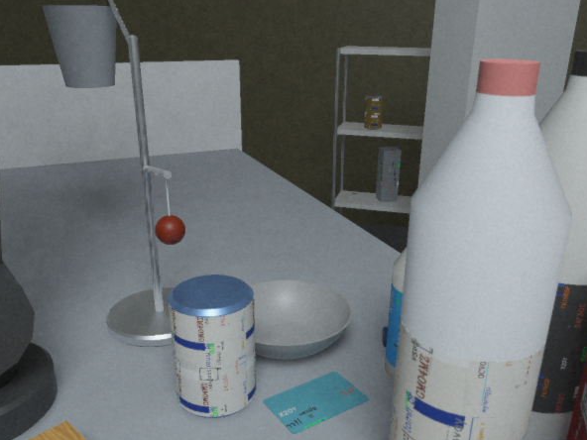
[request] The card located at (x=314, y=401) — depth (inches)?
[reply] Approx. 20.1 inches.
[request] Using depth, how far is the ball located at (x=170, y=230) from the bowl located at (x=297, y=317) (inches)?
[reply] Approx. 8.3 inches.
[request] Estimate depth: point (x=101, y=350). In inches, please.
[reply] Approx. 23.2 inches.
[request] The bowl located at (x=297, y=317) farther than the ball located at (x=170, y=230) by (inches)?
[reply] Approx. 5.6 inches.
